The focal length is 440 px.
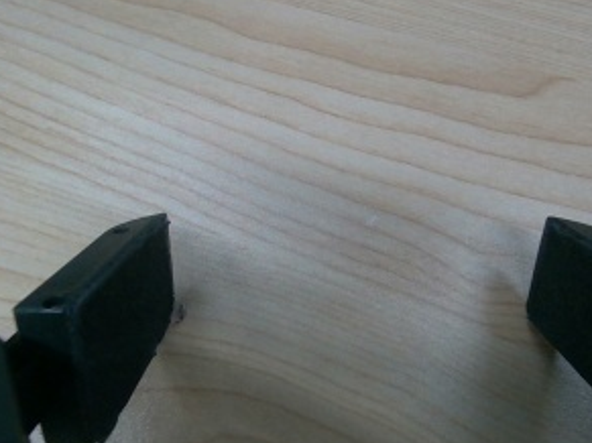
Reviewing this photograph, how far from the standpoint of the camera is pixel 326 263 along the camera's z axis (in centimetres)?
10.7

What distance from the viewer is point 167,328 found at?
0.10 metres

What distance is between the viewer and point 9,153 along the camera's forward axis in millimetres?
125

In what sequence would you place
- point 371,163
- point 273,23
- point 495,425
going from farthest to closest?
point 273,23 > point 371,163 > point 495,425

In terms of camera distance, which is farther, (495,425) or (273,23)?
(273,23)

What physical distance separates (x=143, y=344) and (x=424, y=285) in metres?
0.06

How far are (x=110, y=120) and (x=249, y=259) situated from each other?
61mm

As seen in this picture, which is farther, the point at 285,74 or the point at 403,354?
the point at 285,74

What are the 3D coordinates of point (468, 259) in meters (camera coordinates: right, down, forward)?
(0.042, 0.009, 0.107)

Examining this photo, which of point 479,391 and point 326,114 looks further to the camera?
point 326,114

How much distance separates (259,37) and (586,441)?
13.8 centimetres

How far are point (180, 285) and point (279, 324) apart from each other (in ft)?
0.09

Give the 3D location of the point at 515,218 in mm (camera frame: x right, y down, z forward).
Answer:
(56, -1, 111)

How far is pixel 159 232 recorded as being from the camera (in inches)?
3.36

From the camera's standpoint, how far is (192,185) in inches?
4.66

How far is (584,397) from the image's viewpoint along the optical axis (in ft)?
0.30

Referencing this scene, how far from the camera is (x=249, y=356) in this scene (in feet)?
0.32

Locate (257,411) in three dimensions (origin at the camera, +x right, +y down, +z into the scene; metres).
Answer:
(-0.008, 0.040, 0.093)

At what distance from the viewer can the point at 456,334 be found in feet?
0.32

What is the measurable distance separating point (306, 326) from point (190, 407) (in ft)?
0.10

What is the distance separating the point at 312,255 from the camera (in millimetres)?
109

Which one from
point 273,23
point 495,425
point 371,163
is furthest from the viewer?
point 273,23
